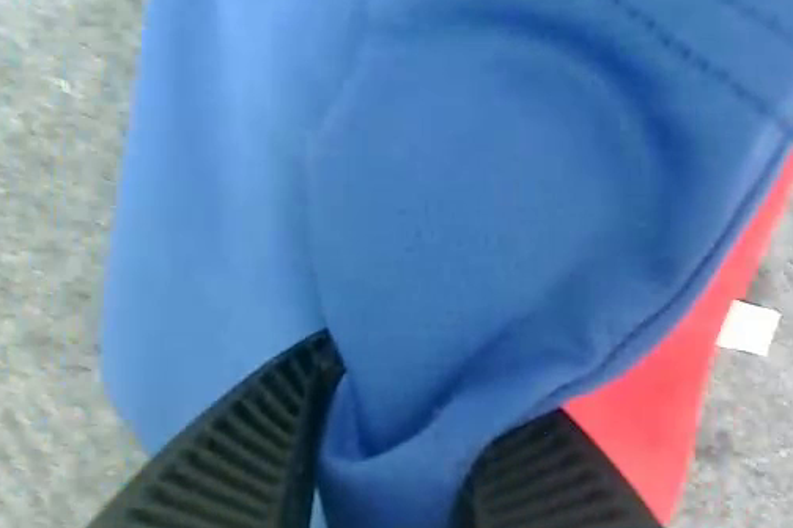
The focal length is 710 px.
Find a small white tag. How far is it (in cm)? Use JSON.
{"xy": [746, 326], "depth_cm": 22.6}
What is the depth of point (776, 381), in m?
0.234
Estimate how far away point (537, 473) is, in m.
0.094
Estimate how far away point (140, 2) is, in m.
0.188
